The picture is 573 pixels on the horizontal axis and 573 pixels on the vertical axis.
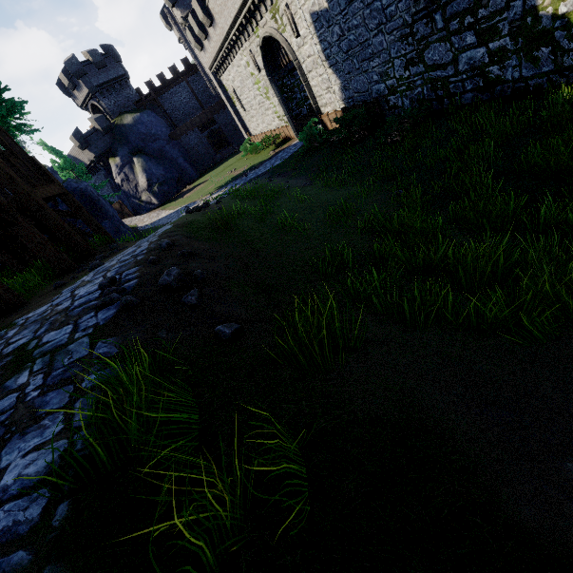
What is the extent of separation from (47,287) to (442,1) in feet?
45.9

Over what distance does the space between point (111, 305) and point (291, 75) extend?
83.3ft

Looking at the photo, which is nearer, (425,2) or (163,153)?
(425,2)

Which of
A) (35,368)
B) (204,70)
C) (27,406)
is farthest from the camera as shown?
(204,70)

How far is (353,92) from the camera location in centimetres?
1600

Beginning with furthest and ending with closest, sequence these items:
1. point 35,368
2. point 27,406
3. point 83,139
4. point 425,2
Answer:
point 83,139 → point 425,2 → point 35,368 → point 27,406

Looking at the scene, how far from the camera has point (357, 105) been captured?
1610 cm

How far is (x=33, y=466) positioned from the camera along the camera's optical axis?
1936 mm

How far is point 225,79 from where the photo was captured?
3068 cm

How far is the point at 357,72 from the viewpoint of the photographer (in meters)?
14.8

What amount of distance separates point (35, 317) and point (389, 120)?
12.9 metres

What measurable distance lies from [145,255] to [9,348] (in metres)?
2.06

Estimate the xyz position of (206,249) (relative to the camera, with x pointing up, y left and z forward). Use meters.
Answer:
(0.61, 1.32, 5.06)

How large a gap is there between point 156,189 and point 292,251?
123 ft

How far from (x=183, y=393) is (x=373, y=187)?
8640 millimetres

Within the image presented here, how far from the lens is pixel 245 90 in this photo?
28169mm

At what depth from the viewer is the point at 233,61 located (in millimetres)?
26363

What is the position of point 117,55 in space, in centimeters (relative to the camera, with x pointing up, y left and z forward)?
(2876, 2105, 3841)

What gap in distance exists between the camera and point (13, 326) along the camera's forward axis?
162 inches

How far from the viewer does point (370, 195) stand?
8714 mm

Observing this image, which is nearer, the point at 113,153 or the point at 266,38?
the point at 266,38

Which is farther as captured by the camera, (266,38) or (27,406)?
(266,38)

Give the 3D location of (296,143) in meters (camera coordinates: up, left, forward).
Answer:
(10.89, -0.73, 23.16)
